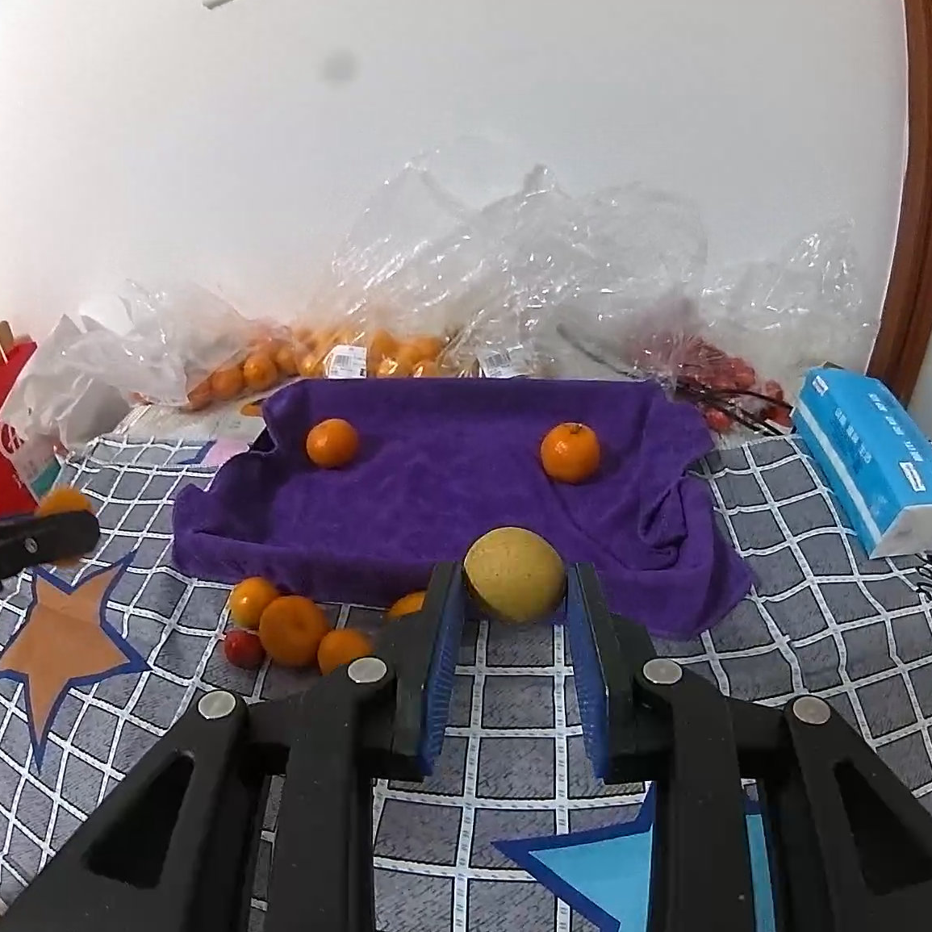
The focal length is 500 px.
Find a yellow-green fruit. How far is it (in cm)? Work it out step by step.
Pixel: (511, 566)
Opposite edges: (480, 538), (552, 611)
Apparent size = √((552 - 480)² + (611 - 538)²) = 103 px
Actual size ≈ 2.5 cm
Depth = focal length · actual size / apparent size = 500 · 2.5 / 103 = 12.1 cm
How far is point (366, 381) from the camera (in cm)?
43.2
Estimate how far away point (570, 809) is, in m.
0.18
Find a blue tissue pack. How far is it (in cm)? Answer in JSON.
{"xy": [892, 486], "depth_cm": 25.6}
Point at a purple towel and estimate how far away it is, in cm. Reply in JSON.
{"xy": [449, 467], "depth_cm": 38.0}
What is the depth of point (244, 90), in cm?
39.0
